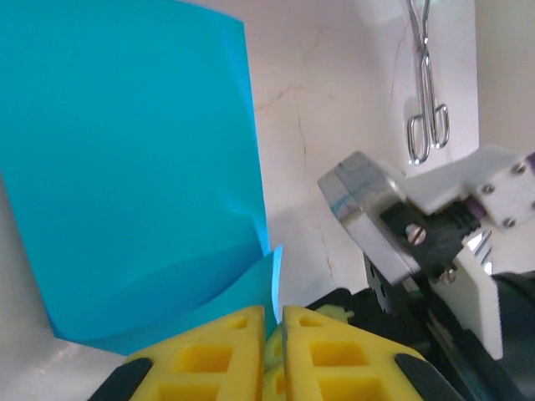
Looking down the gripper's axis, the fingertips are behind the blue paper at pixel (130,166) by 41 millimetres.
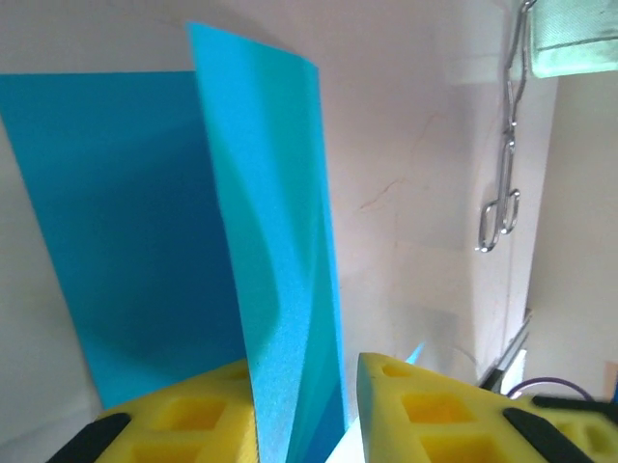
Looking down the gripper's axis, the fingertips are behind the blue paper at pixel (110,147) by 17 millimetres.
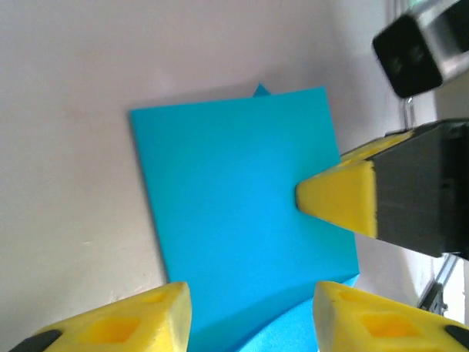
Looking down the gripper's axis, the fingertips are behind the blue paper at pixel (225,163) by 58 millimetres.
